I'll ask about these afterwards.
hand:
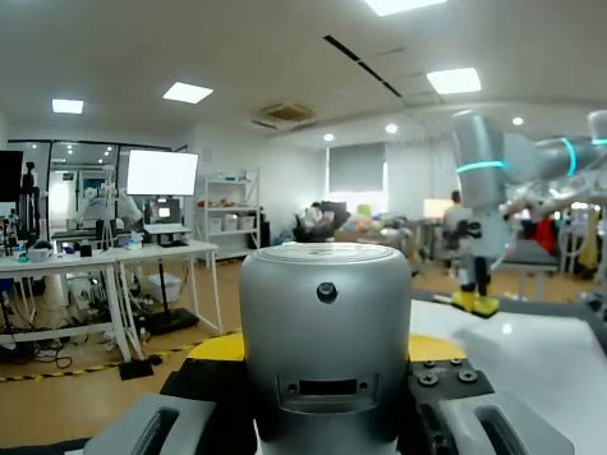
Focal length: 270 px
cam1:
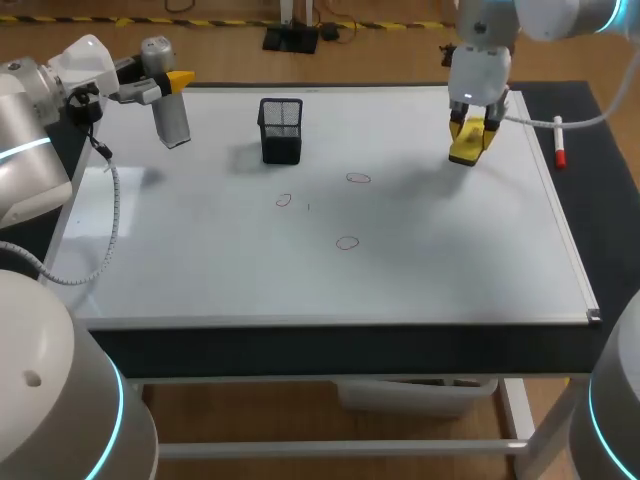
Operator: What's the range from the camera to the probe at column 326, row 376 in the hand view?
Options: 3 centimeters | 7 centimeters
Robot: 7 centimeters
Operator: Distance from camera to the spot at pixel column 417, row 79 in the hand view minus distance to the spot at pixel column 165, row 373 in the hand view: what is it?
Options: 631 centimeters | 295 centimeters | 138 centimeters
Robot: 138 centimeters
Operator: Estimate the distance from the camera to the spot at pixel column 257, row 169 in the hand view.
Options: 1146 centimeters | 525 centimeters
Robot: 525 centimeters
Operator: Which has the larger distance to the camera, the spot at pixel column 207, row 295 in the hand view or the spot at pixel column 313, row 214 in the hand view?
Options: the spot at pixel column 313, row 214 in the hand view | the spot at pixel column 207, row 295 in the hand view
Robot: the spot at pixel column 313, row 214 in the hand view
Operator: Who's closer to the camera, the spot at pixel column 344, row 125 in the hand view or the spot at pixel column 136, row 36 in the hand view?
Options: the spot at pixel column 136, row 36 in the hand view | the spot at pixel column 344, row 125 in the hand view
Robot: the spot at pixel column 136, row 36 in the hand view
